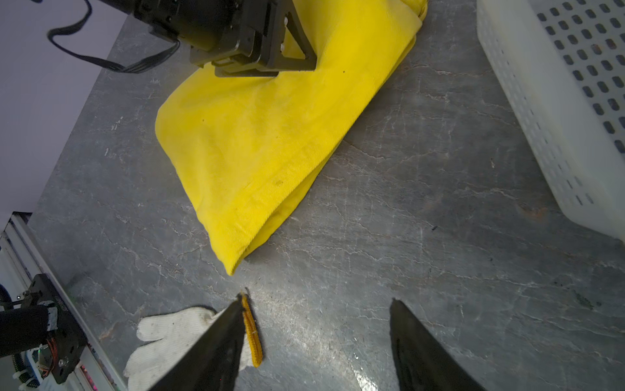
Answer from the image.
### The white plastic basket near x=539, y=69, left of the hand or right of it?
right

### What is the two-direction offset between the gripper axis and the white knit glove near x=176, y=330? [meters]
0.17 meters left and 0.18 meters down

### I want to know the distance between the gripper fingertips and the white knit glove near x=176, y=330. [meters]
~0.28 meters

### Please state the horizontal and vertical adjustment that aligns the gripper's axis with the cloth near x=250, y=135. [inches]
3 inches left and 1 inch up

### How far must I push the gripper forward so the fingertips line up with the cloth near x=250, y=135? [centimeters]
~20 centimeters

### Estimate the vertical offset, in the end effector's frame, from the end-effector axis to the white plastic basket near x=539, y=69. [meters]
0.09 meters up

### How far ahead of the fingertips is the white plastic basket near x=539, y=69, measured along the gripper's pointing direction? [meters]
~0.07 meters

